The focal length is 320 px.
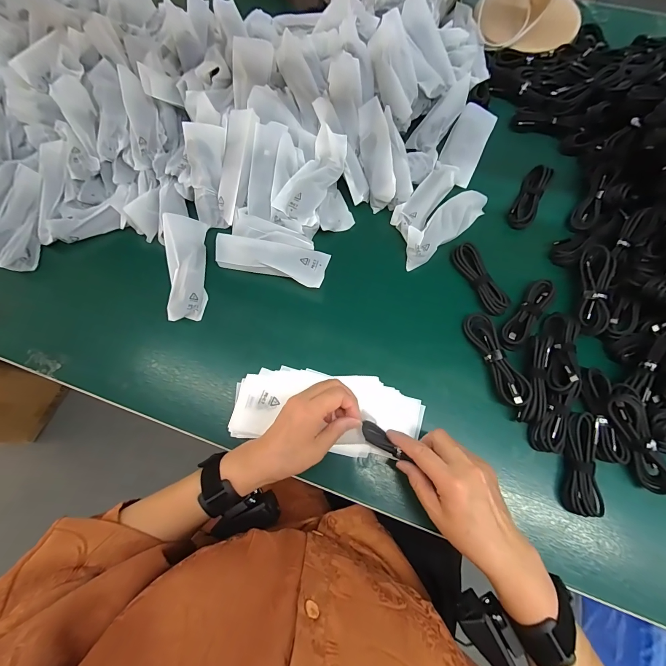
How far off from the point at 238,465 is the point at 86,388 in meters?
0.28

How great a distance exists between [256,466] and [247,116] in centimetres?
45.0

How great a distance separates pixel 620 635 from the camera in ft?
2.54

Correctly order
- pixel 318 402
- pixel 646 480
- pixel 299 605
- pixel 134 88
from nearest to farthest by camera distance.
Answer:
pixel 299 605 < pixel 318 402 < pixel 646 480 < pixel 134 88

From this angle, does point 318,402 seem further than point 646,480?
No

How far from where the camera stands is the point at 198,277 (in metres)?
0.45

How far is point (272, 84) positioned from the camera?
49.6 centimetres

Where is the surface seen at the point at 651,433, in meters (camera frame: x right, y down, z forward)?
(0.353, 0.112, 0.354)

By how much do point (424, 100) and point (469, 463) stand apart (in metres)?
0.56

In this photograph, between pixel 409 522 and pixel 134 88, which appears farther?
pixel 134 88

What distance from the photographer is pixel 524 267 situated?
49.0 centimetres

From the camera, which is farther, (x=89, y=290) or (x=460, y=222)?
(x=89, y=290)

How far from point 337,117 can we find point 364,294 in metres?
0.27

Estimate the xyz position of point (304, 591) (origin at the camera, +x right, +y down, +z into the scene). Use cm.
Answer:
(-2.0, 18.4, 22.7)

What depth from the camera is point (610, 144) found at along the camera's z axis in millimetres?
487

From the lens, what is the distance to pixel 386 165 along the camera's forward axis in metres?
0.47

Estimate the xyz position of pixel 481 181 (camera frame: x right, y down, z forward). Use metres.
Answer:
(0.246, -0.251, 0.529)

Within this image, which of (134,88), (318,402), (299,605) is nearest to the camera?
(299,605)

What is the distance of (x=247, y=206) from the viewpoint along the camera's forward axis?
475 millimetres

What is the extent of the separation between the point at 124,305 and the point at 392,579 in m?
0.54

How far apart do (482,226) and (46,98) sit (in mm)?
683

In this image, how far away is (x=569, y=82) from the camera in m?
0.53

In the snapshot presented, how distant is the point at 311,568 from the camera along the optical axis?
24.7cm
